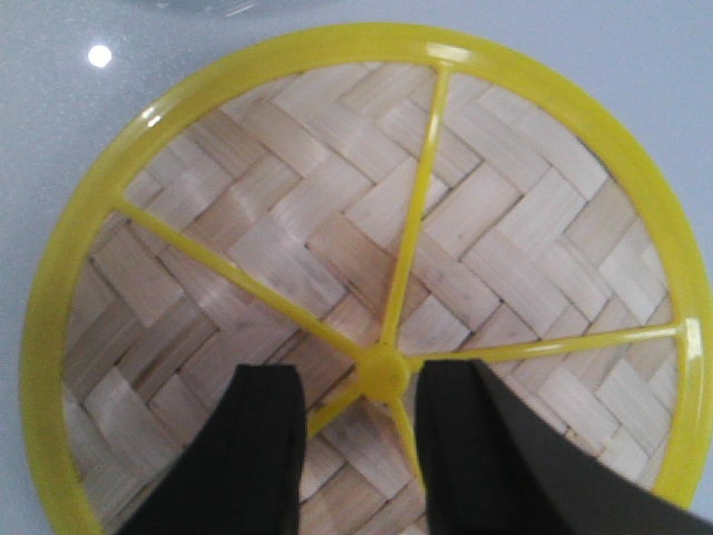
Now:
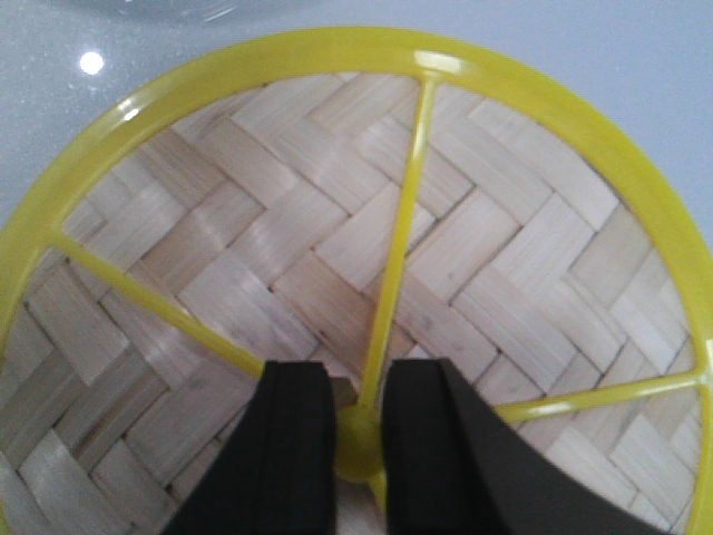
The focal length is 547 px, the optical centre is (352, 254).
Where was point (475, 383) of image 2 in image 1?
[480, 328]
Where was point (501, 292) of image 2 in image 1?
[504, 251]
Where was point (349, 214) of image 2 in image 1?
[373, 183]
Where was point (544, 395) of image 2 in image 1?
[539, 338]
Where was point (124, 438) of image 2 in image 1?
[178, 373]
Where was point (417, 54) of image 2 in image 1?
[434, 46]
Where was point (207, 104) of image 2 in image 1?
[249, 87]
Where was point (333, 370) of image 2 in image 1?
[359, 314]
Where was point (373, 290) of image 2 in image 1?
[394, 247]
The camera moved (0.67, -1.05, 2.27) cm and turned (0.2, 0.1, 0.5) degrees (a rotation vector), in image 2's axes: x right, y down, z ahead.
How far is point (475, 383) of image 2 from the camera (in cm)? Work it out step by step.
Match in image 1: (480, 328)
Lens distortion: small
Corrected for the turn = (480, 328) rotated by (-0.2, -0.1, -0.5) degrees = (480, 329)
Disparity in y = 329 − 383 = -54 px
Pixels from centre = 329 − 254 = 75 px
Depth = (focal length × move down − pixels from centre × move ahead) / disparity = (547 × (-1.05) − 75 × 2.27) / (-54) = (-574.35 − 170.25) / (-54) = -744.6 / (-54) = 13.8 cm
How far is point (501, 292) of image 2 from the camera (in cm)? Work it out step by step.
Match in image 1: (504, 251)
Lens distortion: small
Corrected for the turn = (504, 251) rotated by (-0.2, -0.1, -0.5) degrees = (503, 252)
Disparity in y = 252 − 292 = -40 px
Pixels from centre = 252 − 254 = -2 px
Depth = (focal length × move down − pixels from centre × move ahead) / disparity = (547 × (-1.05) − (-2) × 2.27) / (-40) = (-574.35 − (-4.54)) / (-40) = -569.81 / (-40) = 14.2 cm
